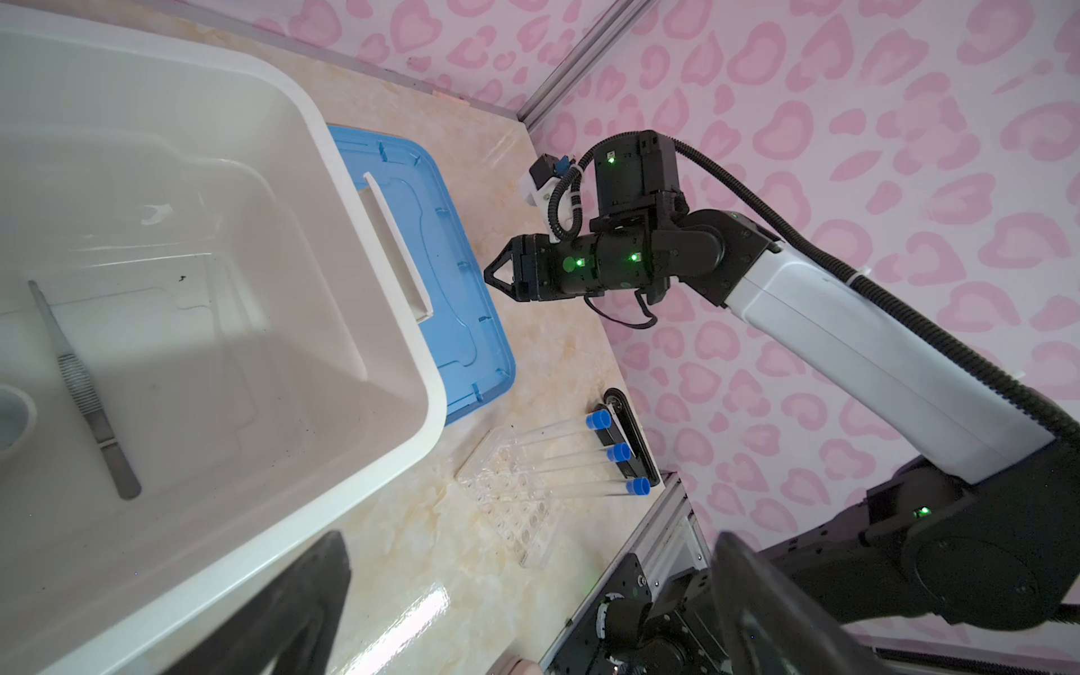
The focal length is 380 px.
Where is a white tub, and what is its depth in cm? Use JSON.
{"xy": [185, 223], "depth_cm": 26.2}
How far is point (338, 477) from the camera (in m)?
0.19
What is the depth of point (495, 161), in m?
0.64
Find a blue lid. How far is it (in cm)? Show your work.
Position in the image: (463, 331)
Endpoints: (379, 134), (486, 403)
Size in the image = √((486 - 379)² + (403 - 134)²) = 289 px
Actual size ≈ 33.8 cm
Depth = focal length · actual size / size in the image = 380 · 33.8 / 289 = 44.4 cm
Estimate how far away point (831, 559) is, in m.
0.28
